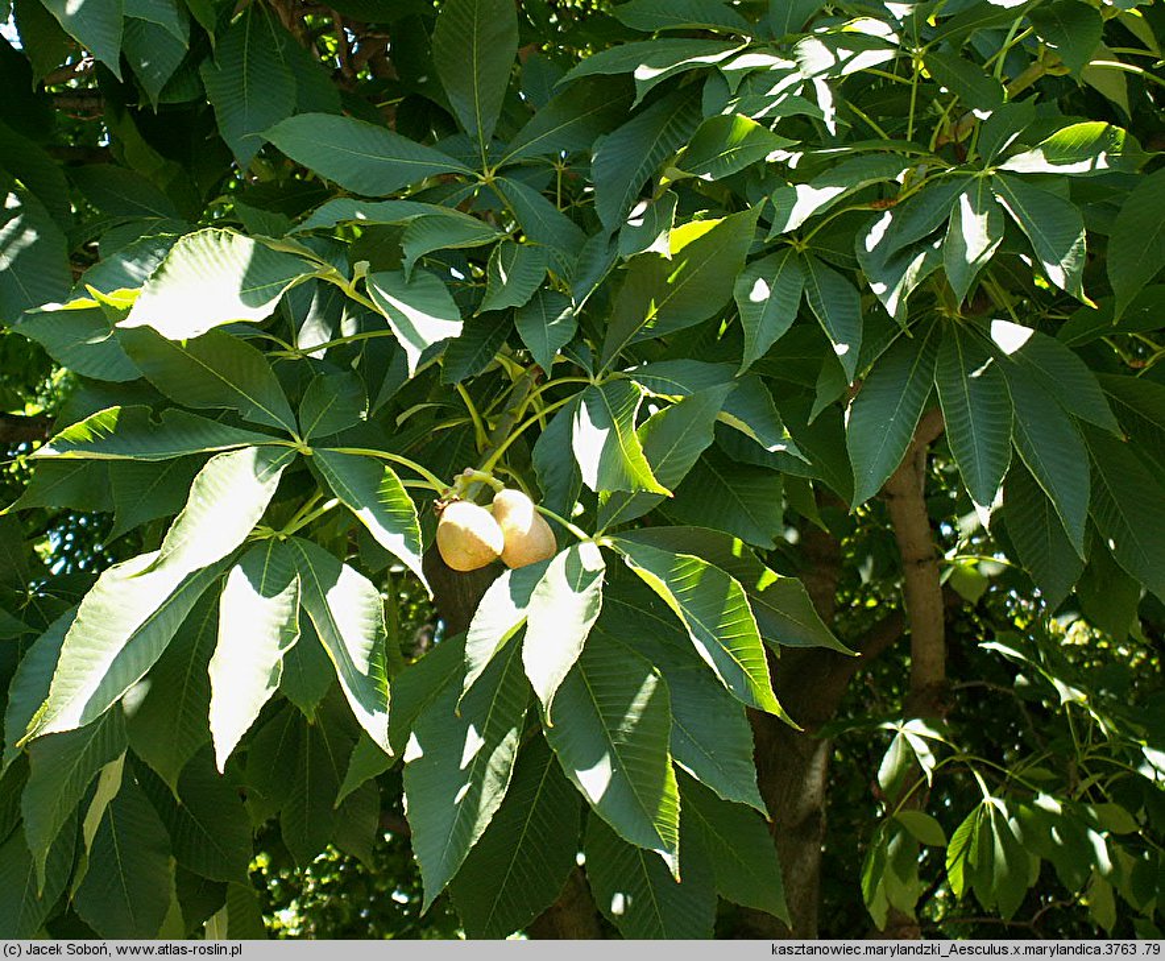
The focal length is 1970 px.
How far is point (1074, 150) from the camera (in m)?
1.102
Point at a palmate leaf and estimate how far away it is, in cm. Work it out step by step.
Position in the image: (156, 591)
Opposite edges: (40, 733), (272, 448)
Span in the image = √((272 - 40)² + (733 - 448)²) = 367 px
Physical span ≈ 17.0 cm
Distance = focal length × physical span / span in the image = 1970 × 17.0 / 367 = 91.3 cm
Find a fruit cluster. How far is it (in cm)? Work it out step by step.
Position in the image: (493, 533)
Opposite edges: (438, 533), (552, 531)
Span in the image = √((552 - 438)² + (533 - 531)²) = 114 px
Physical span ≈ 5.7 cm
Distance = focal length × physical span / span in the image = 1970 × 5.7 / 114 = 98.5 cm
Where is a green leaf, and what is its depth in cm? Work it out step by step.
Position in the image: (463, 766)
Opposite edges: (426, 906), (510, 645)
Span in the image = √((510 - 426)² + (906 - 645)²) = 274 px
Physical span ≈ 13.2 cm
Distance = focal length × physical span / span in the image = 1970 × 13.2 / 274 = 94.9 cm
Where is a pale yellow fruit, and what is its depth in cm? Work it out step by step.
Position in the image: (522, 530)
Opposite edges: (502, 491), (537, 562)
Span in the image = √((537 - 502)² + (562 - 491)²) = 79 px
Physical span ≈ 3.9 cm
Distance = focal length × physical span / span in the image = 1970 × 3.9 / 79 = 97.3 cm
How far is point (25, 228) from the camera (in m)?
1.281
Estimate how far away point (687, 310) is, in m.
1.089
